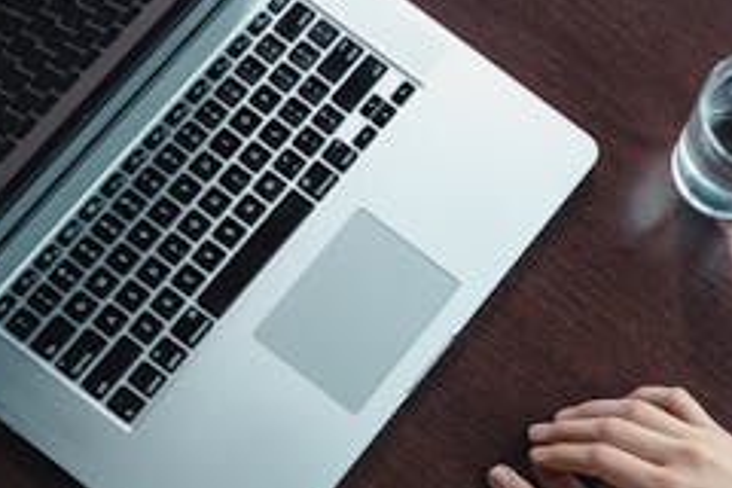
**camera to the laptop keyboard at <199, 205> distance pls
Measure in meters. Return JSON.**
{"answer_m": 1.207}

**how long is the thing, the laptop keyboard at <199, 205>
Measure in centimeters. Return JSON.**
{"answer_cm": 26.1}

